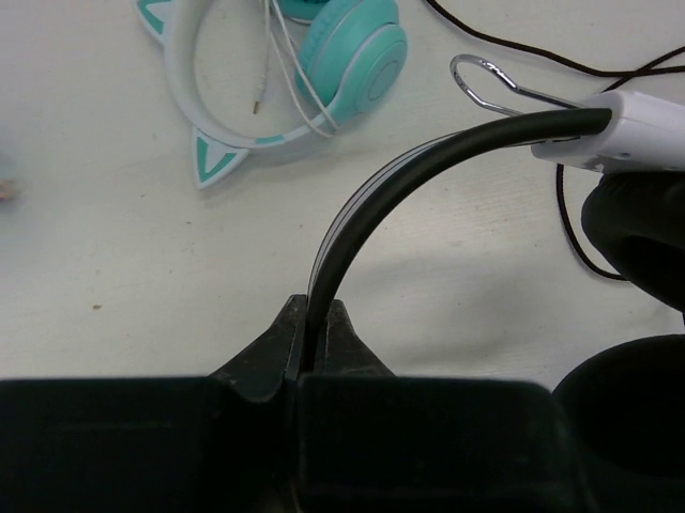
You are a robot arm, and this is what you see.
The distance between the camera and the spot at 94,162 comes out to 36 cm.
From the camera's viewpoint, the farther of the spot at 385,329 and the spot at 605,153 is the spot at 385,329.
The distance from the camera to the spot at 54,46 is 37 cm.
The photo places the spot at 384,144 at a depth of 34 cm.
Measured from the camera, the spot at 239,298 is 34 cm away.
The depth of the spot at 402,345 is 33 cm.
A string stretched from the spot at 54,46 to the spot at 94,162 would measure 12 cm.
